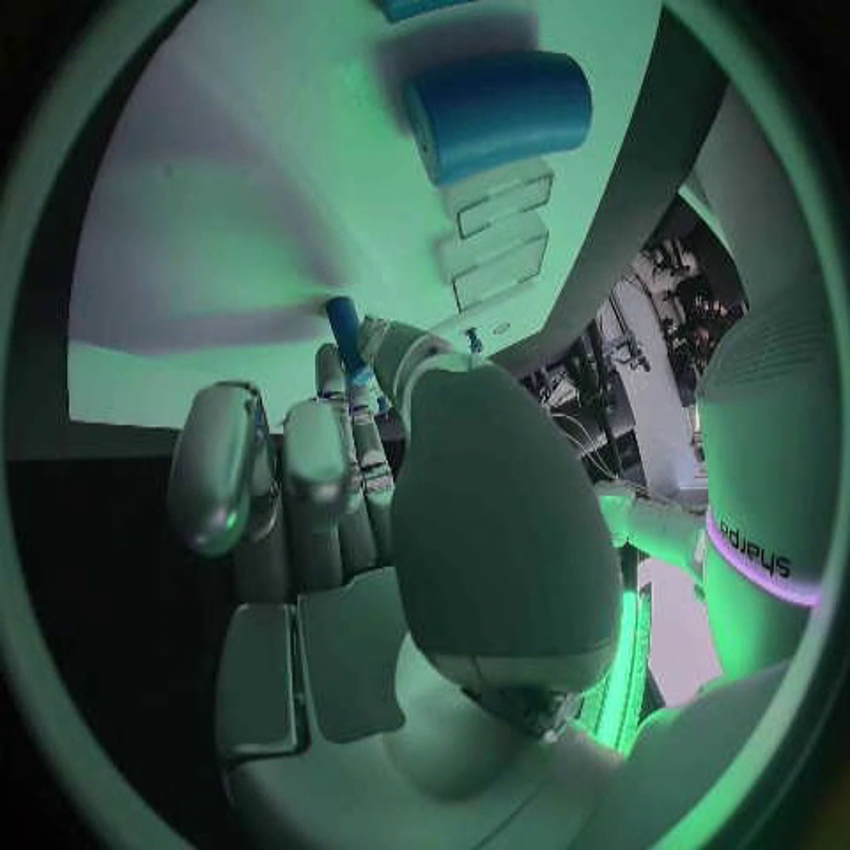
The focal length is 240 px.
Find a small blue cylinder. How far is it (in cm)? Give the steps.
Position in the image: (340, 310)
Opposite edges: (337, 299), (363, 380)
Apparent span = sqrt((363 - 337)^2 + (380 - 299)^2) = 85 px
True span ≈ 4.0 cm
Depth = focal length * true span / apparent span = 240 * 4.0 / 85 = 11.3 cm
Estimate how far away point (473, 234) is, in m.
0.112
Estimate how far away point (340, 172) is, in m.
0.069
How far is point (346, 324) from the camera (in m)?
0.117
